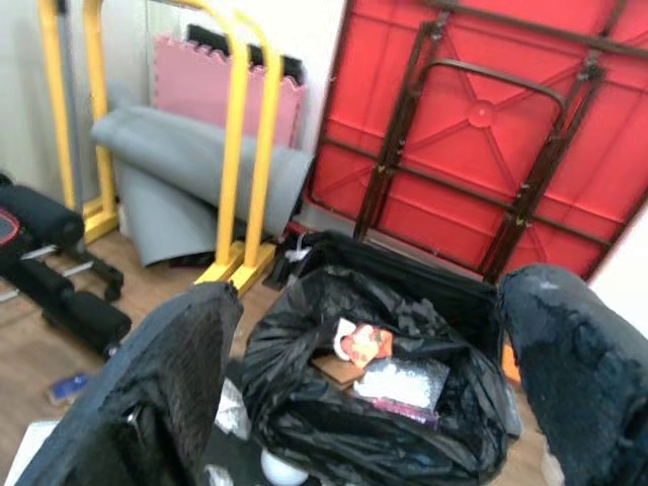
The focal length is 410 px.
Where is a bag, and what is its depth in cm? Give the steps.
Pixel: (318, 427)
Edge pixels: (255, 331), (507, 415)
Size in pixels = √((507 − 255)² + (415 − 331)²) = 266 px
Real size ≈ 50.6 cm
Depth = focal length × real size / size in pixels = 410 × 50.6 / 266 = 78.0 cm
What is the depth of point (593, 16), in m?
0.892
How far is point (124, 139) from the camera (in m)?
1.127
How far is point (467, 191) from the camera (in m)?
1.148
